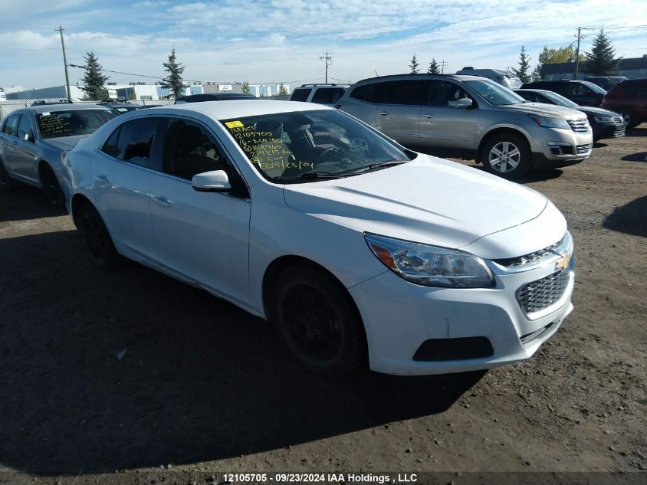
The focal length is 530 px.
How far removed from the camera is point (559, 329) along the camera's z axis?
158 inches

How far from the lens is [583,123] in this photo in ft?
33.0

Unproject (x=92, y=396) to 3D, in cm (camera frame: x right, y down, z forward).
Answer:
(-147, 98, 339)

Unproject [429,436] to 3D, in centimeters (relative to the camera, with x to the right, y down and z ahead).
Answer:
(58, 106, 291)

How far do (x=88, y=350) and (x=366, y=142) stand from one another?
9.04ft

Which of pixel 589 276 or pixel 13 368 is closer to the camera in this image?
pixel 13 368

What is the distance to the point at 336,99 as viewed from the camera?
55.8 feet

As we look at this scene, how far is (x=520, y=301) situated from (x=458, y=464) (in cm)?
92

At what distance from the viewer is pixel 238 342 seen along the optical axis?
4.02 meters

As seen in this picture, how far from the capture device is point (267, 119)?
4242 mm

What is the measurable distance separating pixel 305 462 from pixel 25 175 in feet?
28.1

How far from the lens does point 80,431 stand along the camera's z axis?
9.99 feet

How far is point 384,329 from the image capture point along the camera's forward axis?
2929 mm

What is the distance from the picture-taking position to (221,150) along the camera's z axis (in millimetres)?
3950

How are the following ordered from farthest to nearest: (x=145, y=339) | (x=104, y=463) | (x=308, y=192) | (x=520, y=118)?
(x=520, y=118), (x=145, y=339), (x=308, y=192), (x=104, y=463)

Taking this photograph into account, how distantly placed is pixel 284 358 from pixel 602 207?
5907 millimetres

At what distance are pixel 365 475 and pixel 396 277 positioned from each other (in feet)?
3.30

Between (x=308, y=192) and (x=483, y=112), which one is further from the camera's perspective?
(x=483, y=112)

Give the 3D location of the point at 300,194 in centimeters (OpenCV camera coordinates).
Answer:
(-14, -30, 341)

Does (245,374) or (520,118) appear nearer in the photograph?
(245,374)

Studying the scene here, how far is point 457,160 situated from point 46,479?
1226 centimetres

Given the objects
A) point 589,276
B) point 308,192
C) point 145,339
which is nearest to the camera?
point 308,192

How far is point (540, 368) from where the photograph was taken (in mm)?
3509
